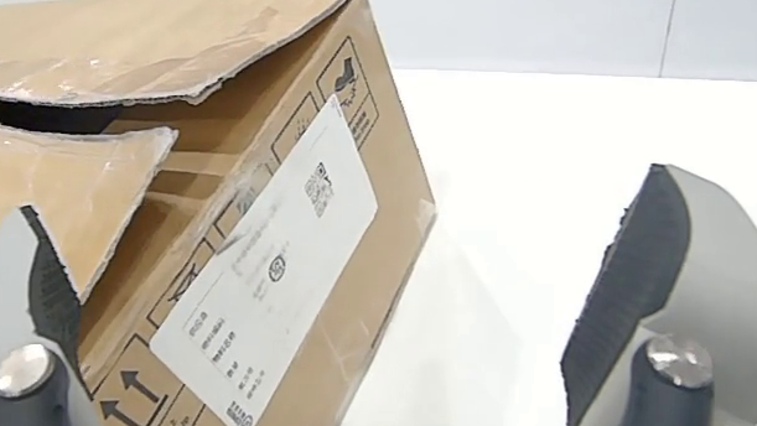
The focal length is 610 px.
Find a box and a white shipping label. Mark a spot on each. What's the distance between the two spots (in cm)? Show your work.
Box: at (214, 157), depth ≈ 21.8 cm
White shipping label: at (232, 338), depth ≈ 22.1 cm
Offset in the image plane ≈ 6.6 cm
Depth offset = 22.1 − 21.8 = 0.3 cm
Total distance = √(offset in the image plane² + depth offset²) = √(6.6² + 0.3²) = 6.6 cm
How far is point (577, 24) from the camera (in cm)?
144.1
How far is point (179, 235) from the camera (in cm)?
19.7
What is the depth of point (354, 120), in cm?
27.2
